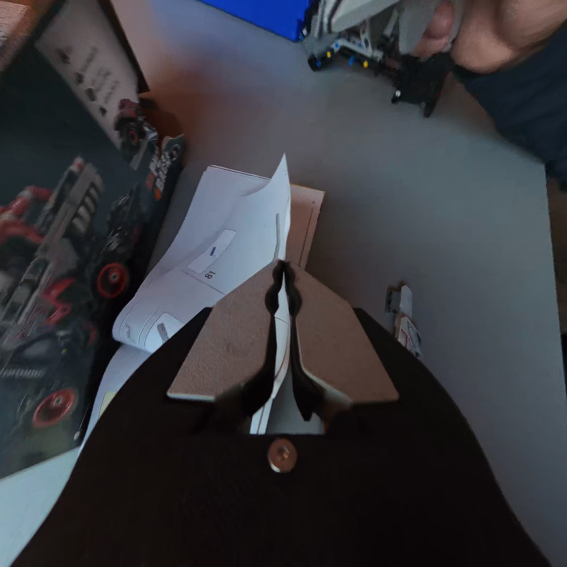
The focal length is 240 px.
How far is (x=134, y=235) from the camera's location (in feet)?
0.649

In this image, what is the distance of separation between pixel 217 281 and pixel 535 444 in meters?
0.286

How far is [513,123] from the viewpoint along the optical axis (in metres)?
0.240

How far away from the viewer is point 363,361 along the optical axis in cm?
7.4

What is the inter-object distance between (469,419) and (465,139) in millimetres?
298

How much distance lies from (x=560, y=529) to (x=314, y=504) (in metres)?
0.268

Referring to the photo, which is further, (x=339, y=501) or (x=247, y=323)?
(x=247, y=323)

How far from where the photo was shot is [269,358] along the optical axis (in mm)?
75

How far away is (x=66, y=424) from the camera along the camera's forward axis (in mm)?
160

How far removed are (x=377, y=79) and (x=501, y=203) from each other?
0.698 feet

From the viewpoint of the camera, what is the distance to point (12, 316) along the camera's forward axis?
0.118m

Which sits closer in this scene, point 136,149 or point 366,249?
point 136,149

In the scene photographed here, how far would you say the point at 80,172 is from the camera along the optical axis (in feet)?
0.468

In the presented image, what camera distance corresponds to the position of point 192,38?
0.326 m

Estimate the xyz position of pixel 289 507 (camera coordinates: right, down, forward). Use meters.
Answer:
(0.001, 0.040, 0.043)

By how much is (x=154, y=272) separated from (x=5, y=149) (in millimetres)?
116

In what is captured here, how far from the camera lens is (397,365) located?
0.073 metres

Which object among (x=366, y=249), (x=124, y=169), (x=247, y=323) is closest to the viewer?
(x=247, y=323)

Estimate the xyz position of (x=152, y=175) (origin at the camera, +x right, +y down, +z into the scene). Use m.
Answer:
(-0.112, -0.092, 0.210)

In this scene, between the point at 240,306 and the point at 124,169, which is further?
the point at 124,169

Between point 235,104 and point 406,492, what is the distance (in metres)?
0.362

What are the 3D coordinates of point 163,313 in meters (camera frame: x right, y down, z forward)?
(-0.096, 0.024, 0.193)

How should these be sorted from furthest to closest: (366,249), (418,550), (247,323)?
(366,249), (247,323), (418,550)
